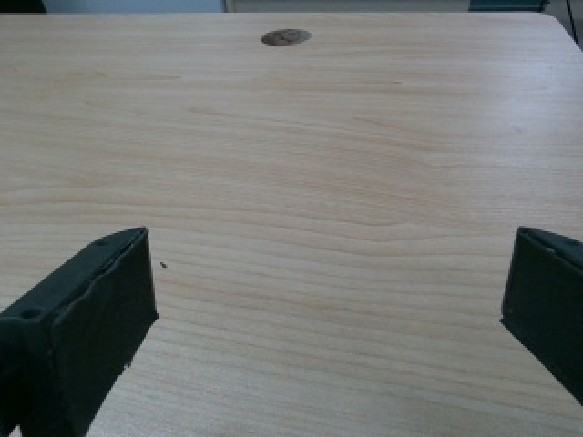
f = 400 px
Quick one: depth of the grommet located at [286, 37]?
380 mm.
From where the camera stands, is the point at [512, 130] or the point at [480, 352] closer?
The point at [480, 352].
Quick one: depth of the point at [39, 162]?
240 mm.
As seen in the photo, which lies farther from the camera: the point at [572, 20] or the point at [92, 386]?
The point at [572, 20].
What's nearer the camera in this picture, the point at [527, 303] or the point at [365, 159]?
The point at [527, 303].
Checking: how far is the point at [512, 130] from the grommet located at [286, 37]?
238 mm.
